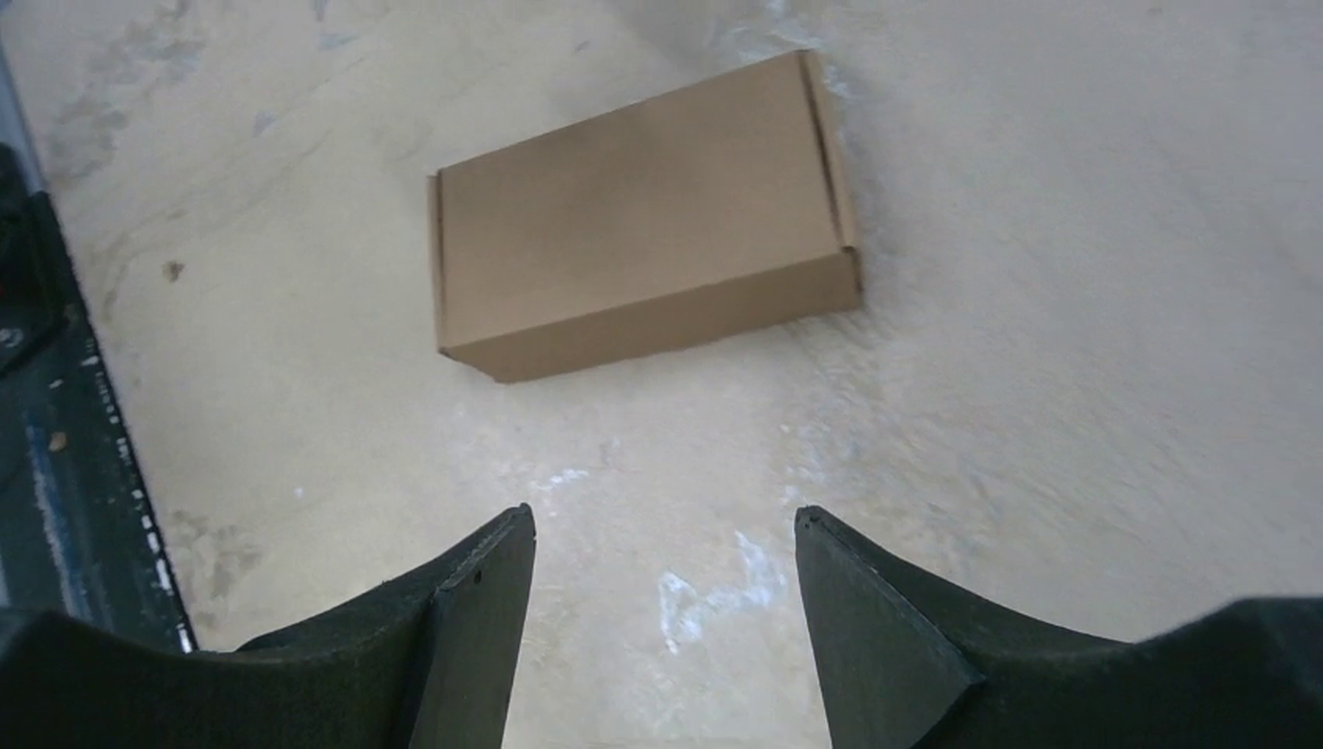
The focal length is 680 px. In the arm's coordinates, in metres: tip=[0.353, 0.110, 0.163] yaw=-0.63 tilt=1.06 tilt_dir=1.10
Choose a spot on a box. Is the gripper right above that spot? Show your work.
Box: at (645, 234)
Spot straight below the gripper: (769, 521)
Offset right in the image ≈ -0.039 m
Offset up in the image ≈ 0.113 m
Image right, in the arm's axes = (cos(yaw), sin(yaw)) = (cos(-0.63), sin(-0.63)) = (0.808, -0.589)
Image up, in the arm's axes = (-sin(yaw), cos(yaw)) = (0.589, 0.808)
Move = offset right * image right + offset up * image up = -0.039 * (0.808, -0.589) + 0.113 * (0.589, 0.808) = (0.035, 0.114) m
Goal = tip + move = (0.353, 0.110) + (0.035, 0.114) = (0.388, 0.224) m
Distance to move = sqrt(0.035^2 + 0.114^2) = 0.119 m
Lined up (within 0.02 m)? 0.119 >= 0.02, so no
